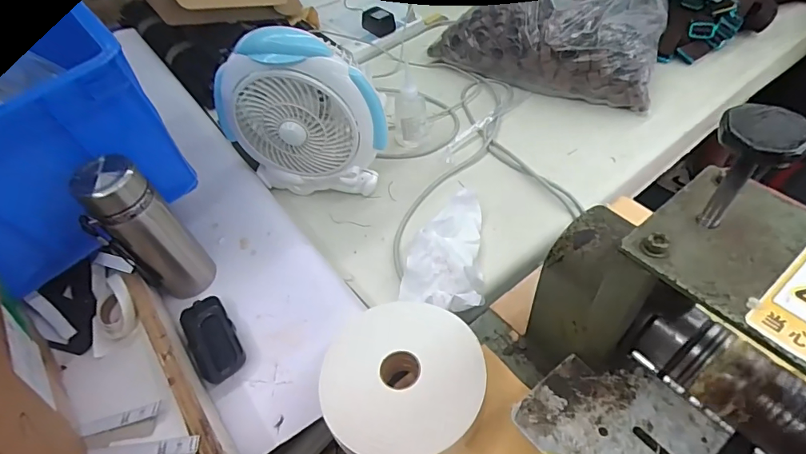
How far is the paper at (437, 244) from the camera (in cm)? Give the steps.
Edge pixels: (463, 188), (462, 311)
Actual size across the line of sight ≈ 17.6 cm
Size in the image = sqrt((463 - 462)^2 + (311 - 188)^2) = 123 px
Focal length ≈ 450 px
Distance from the camera = focal length * actual size / size in the image = 450 * 17.6 / 123 = 64.4 cm
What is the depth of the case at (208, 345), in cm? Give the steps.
Edge pixels: (193, 303), (230, 376)
Actual size across the line of sight ≈ 9.9 cm
Size in the image = sqrt((230 - 193)^2 + (376 - 303)^2) = 82 px
Distance from the camera = focal length * actual size / size in the image = 450 * 9.9 / 82 = 54.3 cm
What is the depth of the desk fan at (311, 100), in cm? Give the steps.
Edge pixels: (214, 108), (384, 109)
Actual size across the line of sight ≈ 25.7 cm
Size in the image = sqrt((384 - 214)^2 + (109 - 108)^2) = 170 px
Distance from the camera = focal length * actual size / size in the image = 450 * 25.7 / 170 = 68.0 cm
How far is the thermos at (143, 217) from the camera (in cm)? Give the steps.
Edge pixels: (83, 164), (194, 297)
Actual size across the line of sight ≈ 20.5 cm
Size in the image = sqrt((194 - 83)^2 + (297 - 164)^2) = 173 px
Distance from the camera = focal length * actual size / size in the image = 450 * 20.5 / 173 = 53.3 cm
